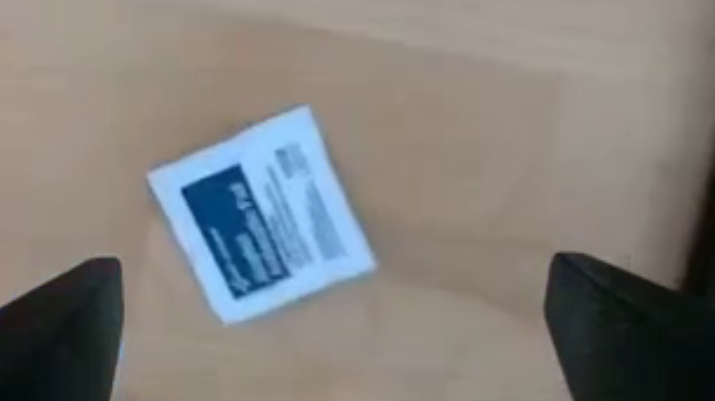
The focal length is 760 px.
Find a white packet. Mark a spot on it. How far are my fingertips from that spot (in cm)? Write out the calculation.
Where the fingertips would meet: at (334, 283), depth ≈ 10.9 cm
White packet: at (268, 235), depth ≈ 21.8 cm
Ahead = object depth - fingertip depth = 21.8 - 10.9 = 10.9 cm
Right of the fingertips ≈ -0.8 cm
Down from the fingertips ≈ 0.5 cm
Distance = √(ahead² + right² + down²) = √(10.9² + (-0.8)² + 0.5²) = 10.9 cm
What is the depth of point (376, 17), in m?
0.209
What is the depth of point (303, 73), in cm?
21.1
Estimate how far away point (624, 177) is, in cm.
21.6
